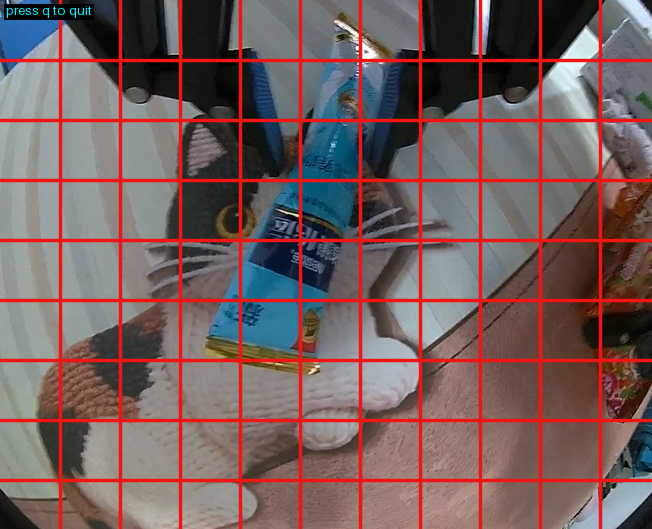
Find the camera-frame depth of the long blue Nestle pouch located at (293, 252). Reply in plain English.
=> Its depth is about 10 cm.
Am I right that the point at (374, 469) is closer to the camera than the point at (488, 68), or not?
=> No
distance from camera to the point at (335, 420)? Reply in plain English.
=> Depth: 11 cm.
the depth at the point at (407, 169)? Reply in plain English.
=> The point at (407, 169) sits about 13 cm away.
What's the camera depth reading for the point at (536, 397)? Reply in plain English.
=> The camera is 12 cm from the point at (536, 397).
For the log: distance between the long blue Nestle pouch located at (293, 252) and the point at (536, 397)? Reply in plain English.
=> Looks like 15 cm.
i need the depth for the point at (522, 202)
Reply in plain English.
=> It's 14 cm away.
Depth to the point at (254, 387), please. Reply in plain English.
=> That's 11 cm.
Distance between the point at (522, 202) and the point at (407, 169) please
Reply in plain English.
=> Approximately 8 cm.
